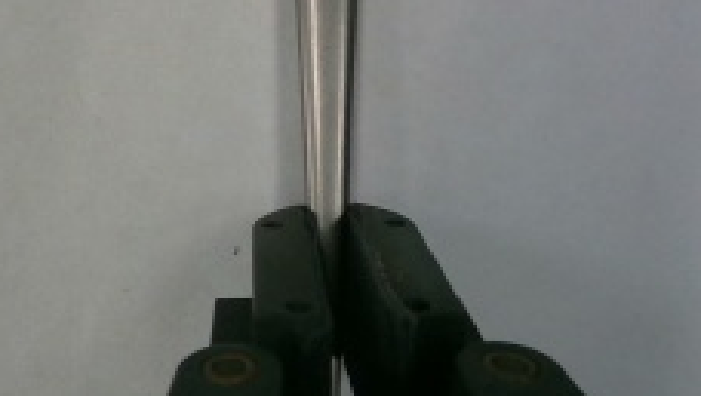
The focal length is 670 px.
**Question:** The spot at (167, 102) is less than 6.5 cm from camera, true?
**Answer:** No.

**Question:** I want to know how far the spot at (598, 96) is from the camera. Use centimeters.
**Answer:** 12.0 cm.

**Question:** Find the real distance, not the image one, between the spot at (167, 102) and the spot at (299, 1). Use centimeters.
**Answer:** 2.7 cm.

